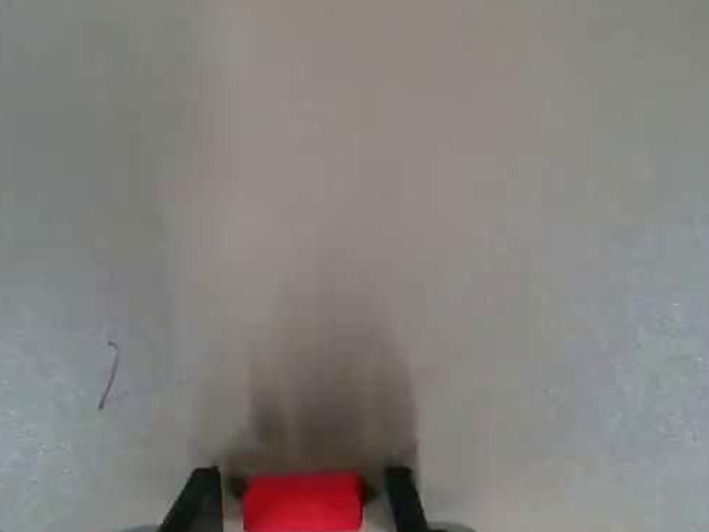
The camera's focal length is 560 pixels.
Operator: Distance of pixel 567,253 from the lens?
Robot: 0.144 meters
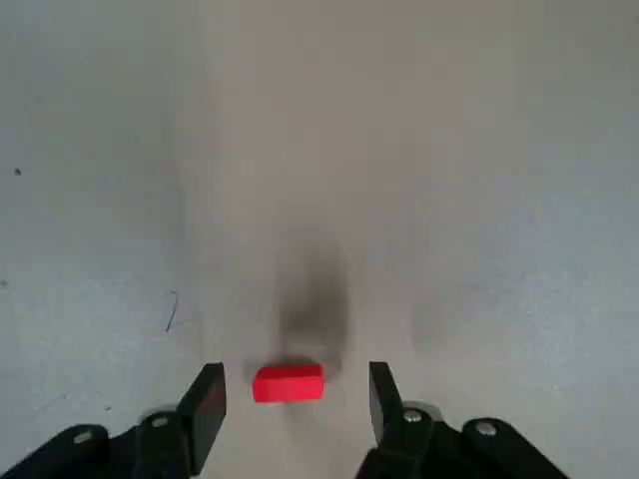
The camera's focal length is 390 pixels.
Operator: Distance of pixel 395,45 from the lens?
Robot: 0.161 meters
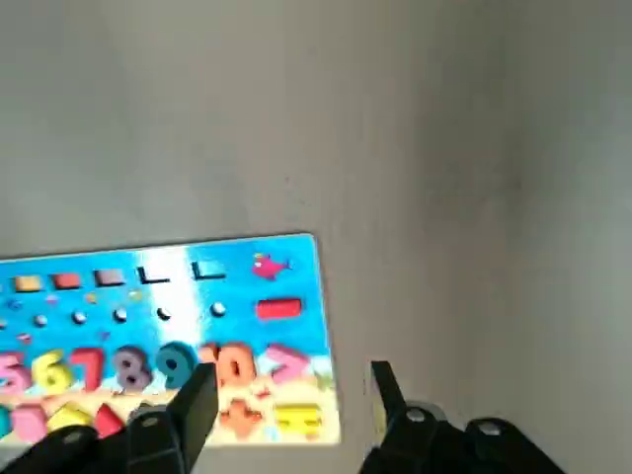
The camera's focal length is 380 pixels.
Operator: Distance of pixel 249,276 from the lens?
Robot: 0.281 meters
